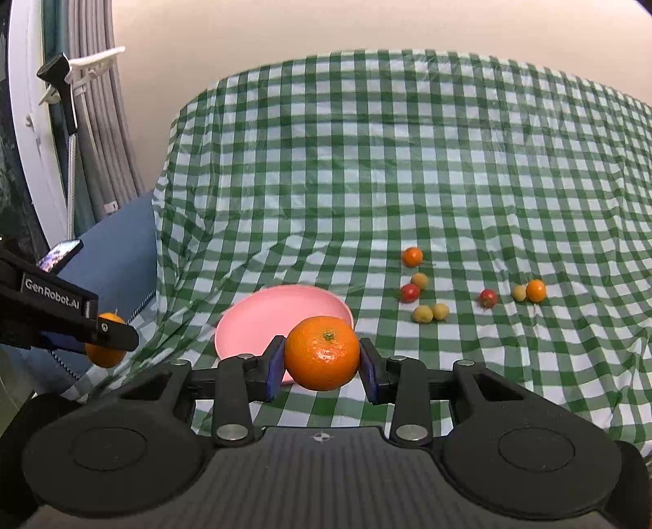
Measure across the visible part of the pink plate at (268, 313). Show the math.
Physical span ~ 19.5 cm
Edge pixels: (215, 336), (340, 299)
Span in pixels = sqrt((340 - 215)**2 + (336 - 299)**2) = 130 px
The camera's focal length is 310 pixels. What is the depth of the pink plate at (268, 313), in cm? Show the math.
Depth = focal length * physical span / span in pixels = 310 * 19.5 / 130 = 46.5 cm
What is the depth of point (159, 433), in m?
0.051
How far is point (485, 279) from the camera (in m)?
0.496
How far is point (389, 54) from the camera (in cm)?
59.5
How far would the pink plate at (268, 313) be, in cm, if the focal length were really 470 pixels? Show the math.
Depth = focal length * physical span / span in pixels = 470 * 19.5 / 130 = 70.5 cm
